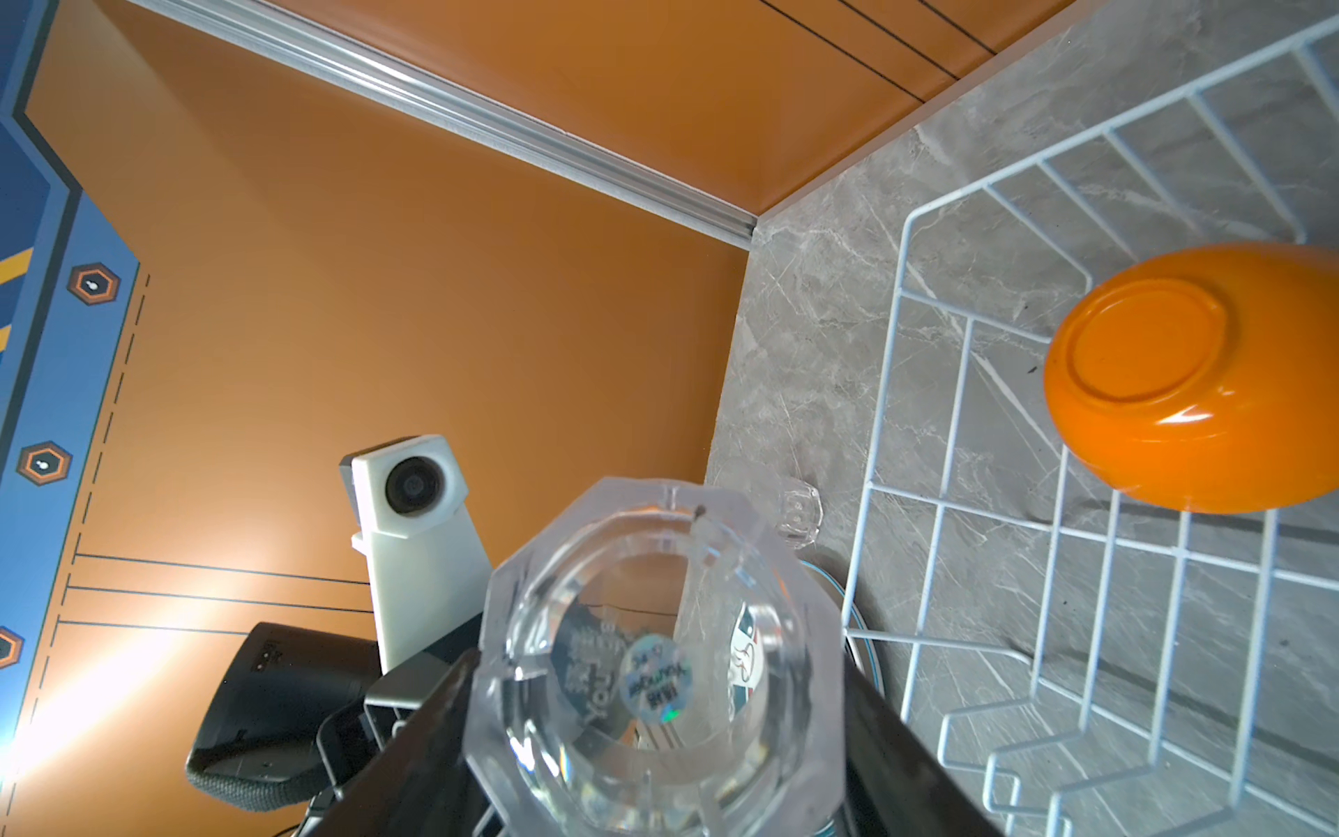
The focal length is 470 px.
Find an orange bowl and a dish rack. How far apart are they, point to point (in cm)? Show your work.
Orange bowl: pixel (1192, 358), depth ≈ 18.5 cm
Dish rack: pixel (1034, 692), depth ≈ 27.2 cm
Difference across the image ≈ 17.4 cm
Depth difference = 27.2 - 18.5 = 8.7 cm
Distance = sqrt(difference across the image^2 + depth difference^2) = sqrt(17.4^2 + 8.7^2) = 19.5 cm
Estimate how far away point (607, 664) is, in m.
0.081
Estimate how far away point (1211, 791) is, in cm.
20.9
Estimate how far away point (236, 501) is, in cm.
59.0
